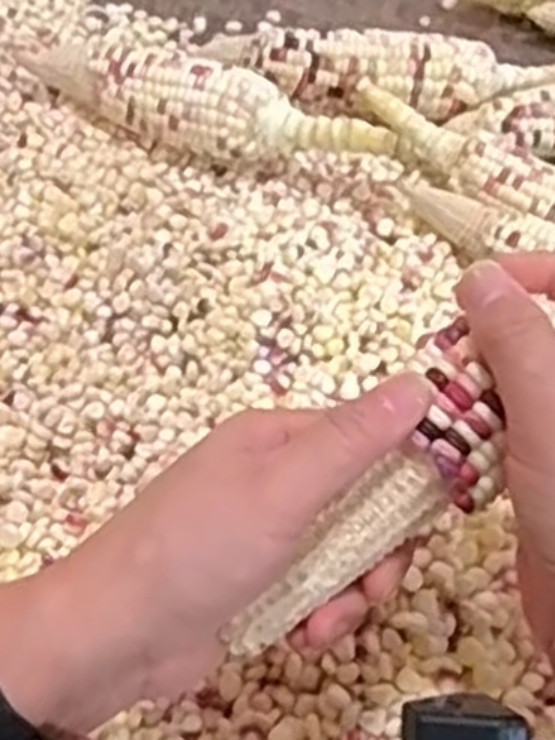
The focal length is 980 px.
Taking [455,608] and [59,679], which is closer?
[59,679]

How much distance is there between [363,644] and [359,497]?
118 mm

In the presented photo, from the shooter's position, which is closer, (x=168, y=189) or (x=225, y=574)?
(x=225, y=574)

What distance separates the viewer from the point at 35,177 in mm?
559

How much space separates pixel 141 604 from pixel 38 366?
0.786 ft

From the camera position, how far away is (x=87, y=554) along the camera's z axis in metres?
0.287

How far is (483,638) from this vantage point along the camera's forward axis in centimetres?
41.8

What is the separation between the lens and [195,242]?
1.762 ft

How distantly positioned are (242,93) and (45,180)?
122 millimetres

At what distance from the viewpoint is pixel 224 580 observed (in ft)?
0.913

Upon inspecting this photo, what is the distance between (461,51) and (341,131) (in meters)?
0.113

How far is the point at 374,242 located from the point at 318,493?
0.293m

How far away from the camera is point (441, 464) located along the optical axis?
0.306 meters

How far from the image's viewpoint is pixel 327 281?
0.524 meters

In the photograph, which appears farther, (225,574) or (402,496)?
(402,496)

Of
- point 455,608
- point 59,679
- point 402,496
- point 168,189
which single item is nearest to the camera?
point 59,679

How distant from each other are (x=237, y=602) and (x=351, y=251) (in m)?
0.303

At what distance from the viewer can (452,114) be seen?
0.607 meters

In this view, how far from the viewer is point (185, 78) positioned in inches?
21.70

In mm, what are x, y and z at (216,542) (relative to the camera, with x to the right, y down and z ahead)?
(-18, 50, 277)

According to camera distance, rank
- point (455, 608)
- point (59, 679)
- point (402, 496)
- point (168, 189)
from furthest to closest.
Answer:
point (168, 189)
point (455, 608)
point (402, 496)
point (59, 679)

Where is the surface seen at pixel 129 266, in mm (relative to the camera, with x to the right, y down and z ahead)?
(-79, -54, 518)

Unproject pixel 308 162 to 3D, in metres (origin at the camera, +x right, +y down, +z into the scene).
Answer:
(0.017, -0.123, 0.594)
